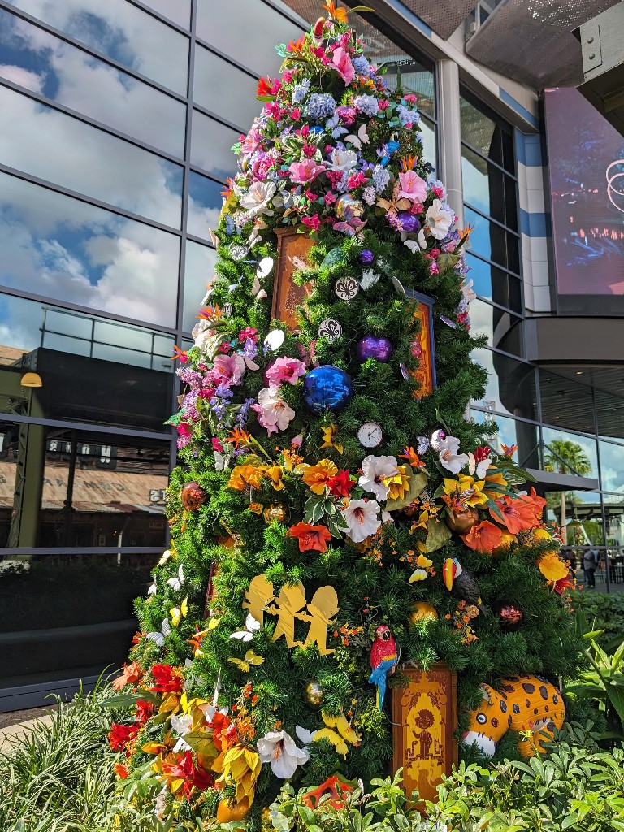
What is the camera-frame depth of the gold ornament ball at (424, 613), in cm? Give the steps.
Edges: (411, 615), (438, 615)
Actual size across the line of sight ≈ 11.1 cm
Size in the image = 438 − 411 = 27 px
Focal length ≈ 620 px
Depth = focal length × actual size ÷ size in the image = 620 × 11.1 ÷ 27 = 254.9 cm
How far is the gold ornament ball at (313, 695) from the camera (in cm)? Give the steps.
Edges: (314, 679), (314, 707)
Actual size across the line of sight ≈ 10.8 cm
Size in the image = 707 − 679 = 28 px
Depth = focal length × actual size ÷ size in the image = 620 × 10.8 ÷ 28 = 239.1 cm
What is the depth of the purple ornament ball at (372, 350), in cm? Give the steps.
Edges: (356, 349), (392, 349)
Actual size across the line of sight ≈ 16.0 cm
Size in the image = 392 − 356 = 36 px
Depth = focal length × actual size ÷ size in the image = 620 × 16.0 ÷ 36 = 275.6 cm
